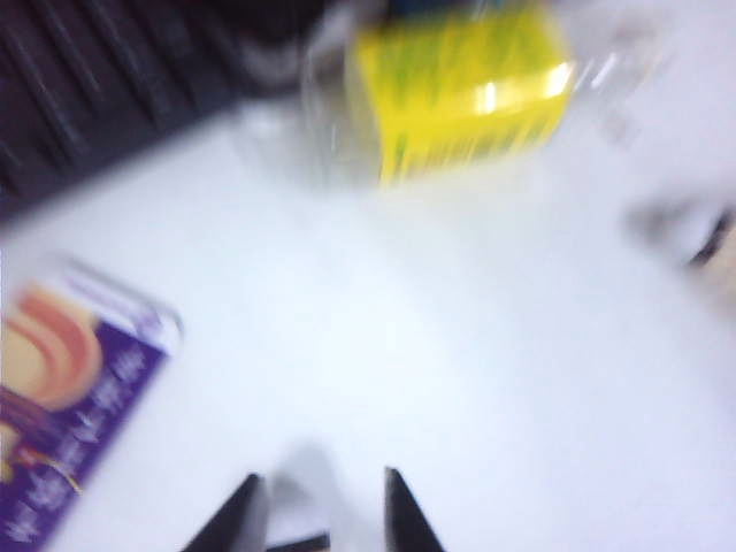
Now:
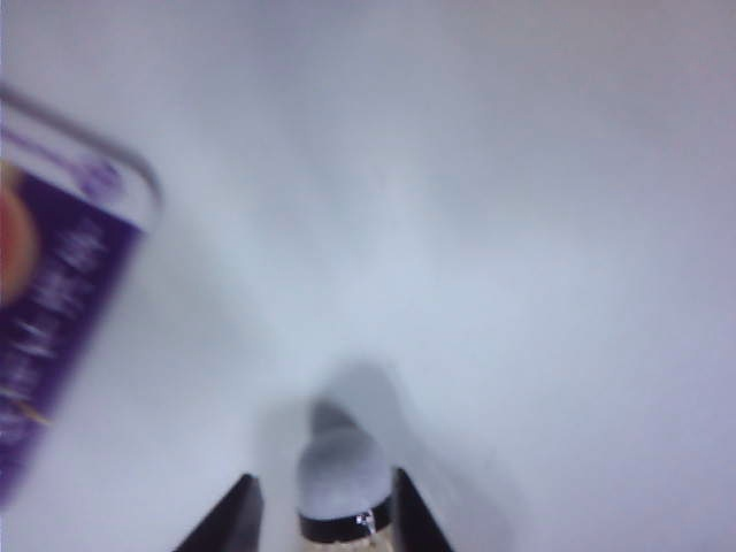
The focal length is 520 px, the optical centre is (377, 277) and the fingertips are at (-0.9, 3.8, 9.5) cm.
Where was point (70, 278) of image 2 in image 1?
[118, 387]
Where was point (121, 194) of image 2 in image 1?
[159, 333]
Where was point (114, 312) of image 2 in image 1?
[141, 411]
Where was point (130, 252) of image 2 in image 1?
[160, 369]
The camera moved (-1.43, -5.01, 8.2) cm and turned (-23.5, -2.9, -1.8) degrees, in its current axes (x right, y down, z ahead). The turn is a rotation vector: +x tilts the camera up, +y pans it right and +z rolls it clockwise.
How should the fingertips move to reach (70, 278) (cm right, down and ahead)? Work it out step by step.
Same point in image 1: (118, 387)
Lens distortion: small
Corrected for the turn = (118, 387) rotated by (23.5, 2.9, 1.8) degrees = (150, 163)
Disparity in y = 163 − 278 = -115 px
Pixels from centre = 163 − 277 = -114 px
Depth = (focal length × move down − pixels from centre × move ahead) / disparity = (520 × (-5.01) − (-114) × 8.2) / (-115) = (-2605.2 − (-934.8)) / (-115) = -1670.4 / (-115) = 14.5 cm
Right of the camera = (x − centre x) × depth / focal length = (70 − 377) × 14.5 / 520 = -8.6 cm
Down from the camera = (y − centre y) × depth / focal length = (278 − 277) × 14.5 / 520 = 0.0 cm
Offset = (right, down, depth) − fingertips = (-8.6, 0.0, 14.5) − (-0.9, 3.8, 9.5) = (-7.7, -3.8, 5.0) cm
Between the fingers? no
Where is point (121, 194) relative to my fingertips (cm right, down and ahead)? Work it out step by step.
Same point in image 1: (159, 333)
Lens distortion: small
Corrected for the turn = (159, 333) rotated by (23.5, 2.9, 1.8) degrees = (183, 109)
Disparity in y = 109 − 194 = -85 px
Pixels from centre = 109 − 277 = -168 px
Depth = (focal length × move down − pixels from centre × move ahead) / disparity = (520 × (-5.01) − (-168) × 8.2) / (-85) = (-2605.2 − (-1377.6)) / (-85) = -1227.6 / (-85) = 14.4 cm
Right of the camera = (x − centre x) × depth / focal length = (121 − 377) × 14.4 / 520 = -7.1 cm
Down from the camera = (y − centre y) × depth / focal length = (194 − 277) × 14.4 / 520 = -2.3 cm
Offset = (right, down, depth) − fingertips = (-7.1, -2.3, 14.4) − (-0.9, 3.8, 9.5) = (-6.2, -6.1, 4.9) cm
Between the fingers? no
